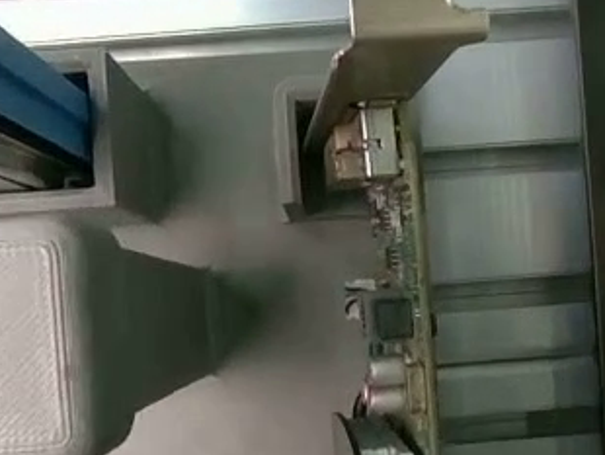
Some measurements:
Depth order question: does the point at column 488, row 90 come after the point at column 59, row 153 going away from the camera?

yes

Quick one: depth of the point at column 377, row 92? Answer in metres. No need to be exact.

0.14m

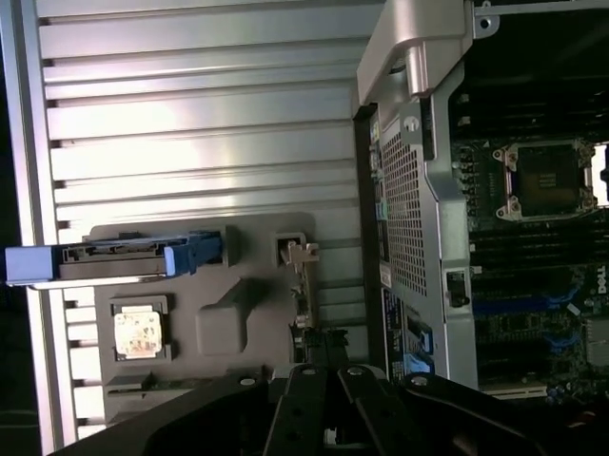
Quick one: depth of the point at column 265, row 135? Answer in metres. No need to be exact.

0.37m

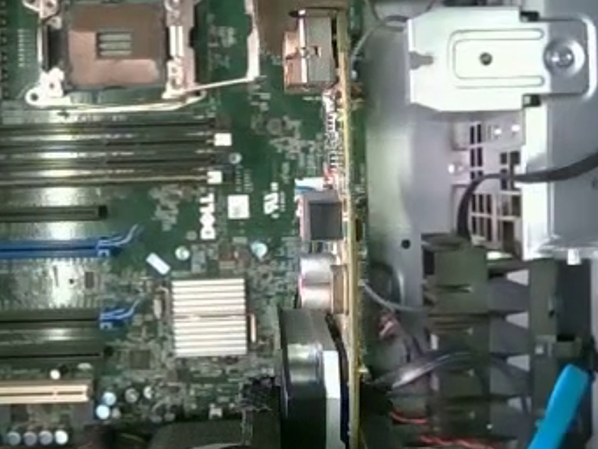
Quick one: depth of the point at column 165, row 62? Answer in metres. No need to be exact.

0.39m

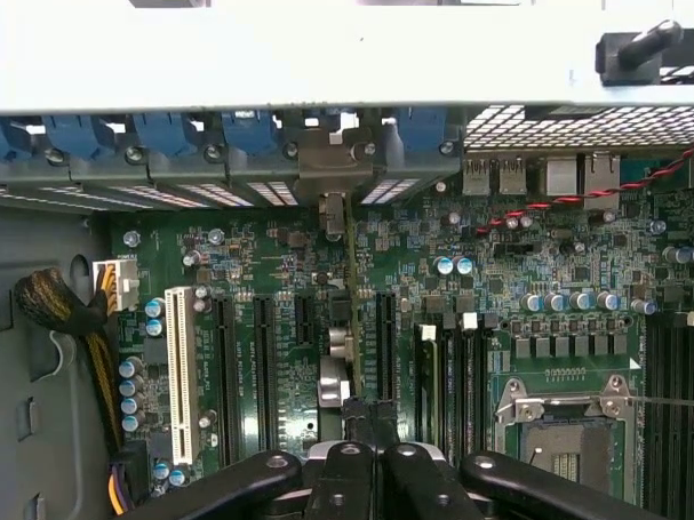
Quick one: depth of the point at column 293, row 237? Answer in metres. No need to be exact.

0.23m

